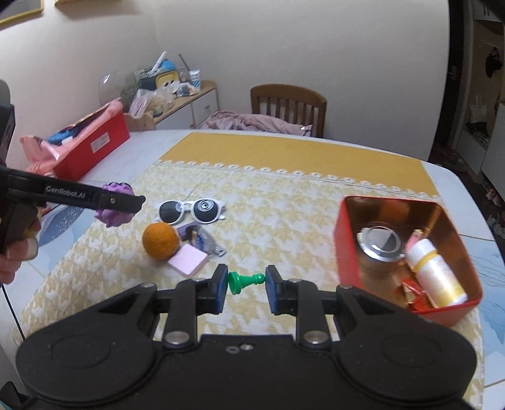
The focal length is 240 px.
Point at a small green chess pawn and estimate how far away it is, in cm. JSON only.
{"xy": [237, 282], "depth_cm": 13.7}
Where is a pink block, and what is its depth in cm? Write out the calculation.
Pixel: (190, 259)
Edges: (178, 272), (197, 248)
Size in pixels = √((197 - 178)² + (272 - 248)²) = 31 px
Physical size ≈ 4.2 cm
Depth = focal length · physical size / size in pixels = 240 · 4.2 / 31 = 32.5 cm
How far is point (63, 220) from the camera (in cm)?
43.0
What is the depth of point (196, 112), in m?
1.045
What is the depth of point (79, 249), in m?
0.355
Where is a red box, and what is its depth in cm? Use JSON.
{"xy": [407, 215], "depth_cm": 31.3}
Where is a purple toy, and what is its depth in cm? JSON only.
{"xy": [113, 218], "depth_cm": 21.4}
